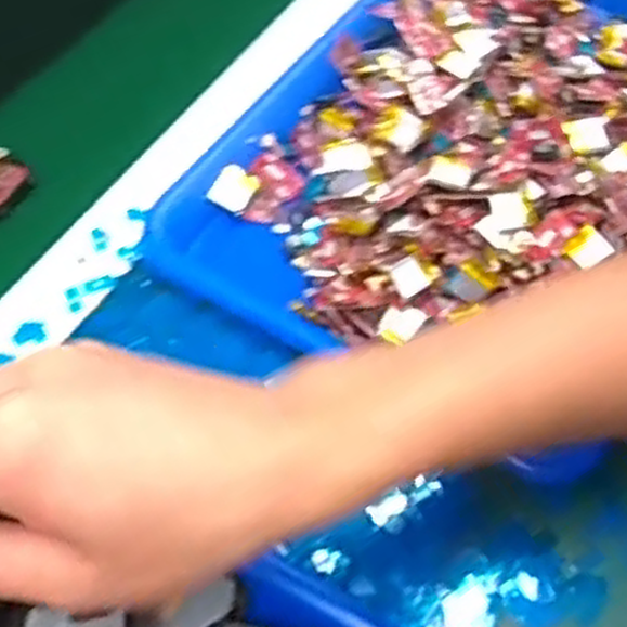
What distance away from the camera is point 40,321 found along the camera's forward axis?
455 mm

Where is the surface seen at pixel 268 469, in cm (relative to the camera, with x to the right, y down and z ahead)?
(-1.2, 4.5, 27.5)

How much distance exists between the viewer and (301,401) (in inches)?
11.24

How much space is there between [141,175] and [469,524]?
252 mm

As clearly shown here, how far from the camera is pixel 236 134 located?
0.477 meters

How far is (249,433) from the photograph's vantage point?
0.279m

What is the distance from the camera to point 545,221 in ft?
1.362

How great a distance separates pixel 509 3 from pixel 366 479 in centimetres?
34.2

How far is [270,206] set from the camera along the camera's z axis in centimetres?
47.0

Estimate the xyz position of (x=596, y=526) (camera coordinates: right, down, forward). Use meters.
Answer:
(0.125, 0.094, 0.380)

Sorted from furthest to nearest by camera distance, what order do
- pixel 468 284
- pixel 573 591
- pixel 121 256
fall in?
pixel 121 256 > pixel 468 284 > pixel 573 591

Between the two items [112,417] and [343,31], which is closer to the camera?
[112,417]

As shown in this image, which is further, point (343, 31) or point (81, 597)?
point (343, 31)

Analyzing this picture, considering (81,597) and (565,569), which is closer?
(81,597)

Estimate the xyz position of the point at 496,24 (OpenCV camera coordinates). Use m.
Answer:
(0.111, -0.178, 0.504)

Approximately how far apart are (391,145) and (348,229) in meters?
0.054

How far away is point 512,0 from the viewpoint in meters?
0.501

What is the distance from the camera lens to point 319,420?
0.282 m

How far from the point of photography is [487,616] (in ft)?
1.214

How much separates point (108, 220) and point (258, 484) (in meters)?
0.245

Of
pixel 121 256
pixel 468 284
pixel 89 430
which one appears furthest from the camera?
pixel 121 256

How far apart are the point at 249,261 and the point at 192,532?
196mm
